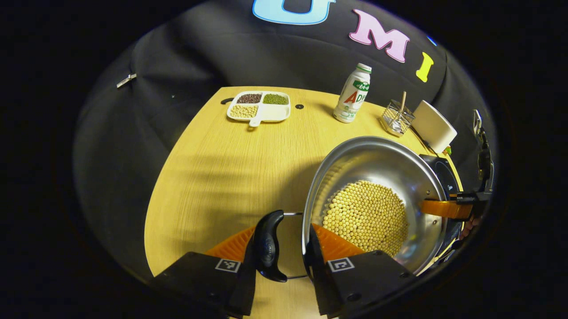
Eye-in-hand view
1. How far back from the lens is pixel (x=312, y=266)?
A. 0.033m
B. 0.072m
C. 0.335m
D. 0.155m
B
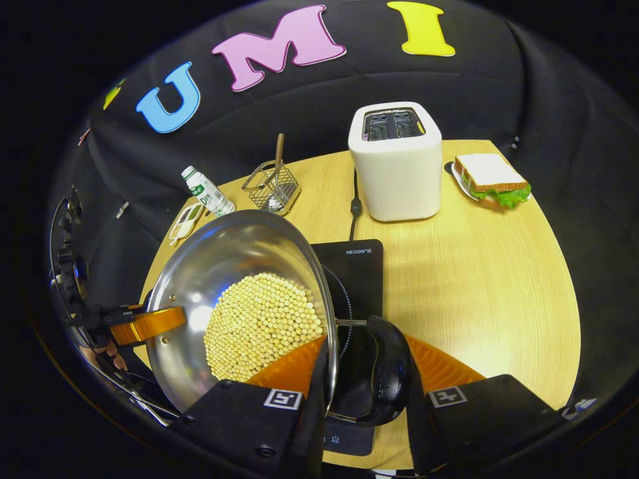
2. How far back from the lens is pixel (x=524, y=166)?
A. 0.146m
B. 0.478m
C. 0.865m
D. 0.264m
B
